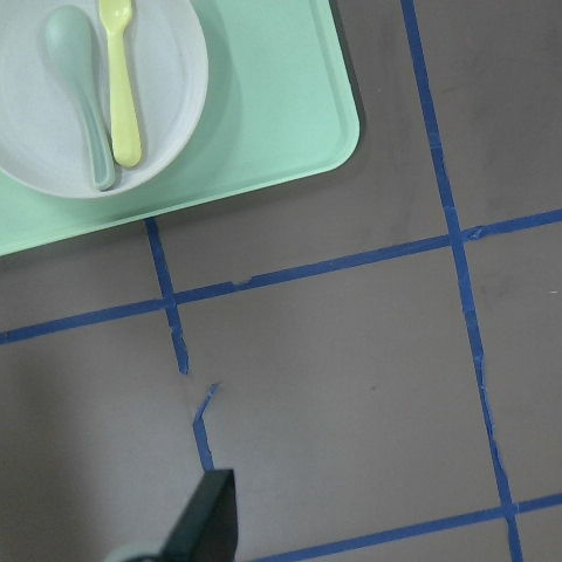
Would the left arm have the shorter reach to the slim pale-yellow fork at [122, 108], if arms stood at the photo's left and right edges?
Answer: yes
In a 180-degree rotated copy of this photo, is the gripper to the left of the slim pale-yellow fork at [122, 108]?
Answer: yes
